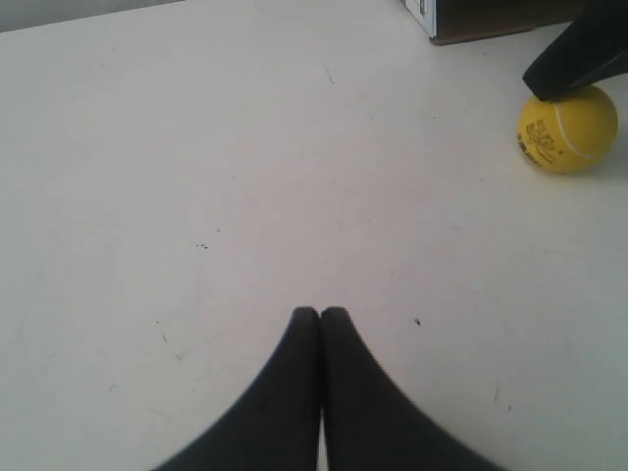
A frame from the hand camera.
- Identify whichever of the surface at [597, 433] and the surface at [78, 320] lies farther from the camera.
a: the surface at [78, 320]
b: the surface at [597, 433]
- a: the surface at [78, 320]
- Please report the distance between the lens and the surface at [551, 133].
a: 7.6 in
b: 11.5 in
- b: 11.5 in
- checking depth order, the surface at [410, 130] or the surface at [198, 36] nearer the camera?
a: the surface at [410, 130]
b: the surface at [198, 36]
- a: the surface at [410, 130]
- What is the distance between the camera and the surface at [169, 81]?
a: 17.9 in
b: 35.4 in
c: 70.3 in
- a: 17.9 in
- Now find how far the surface at [410, 130] is from the surface at [169, 81].
a: 9.2 in
b: 14.3 in
- a: 9.2 in
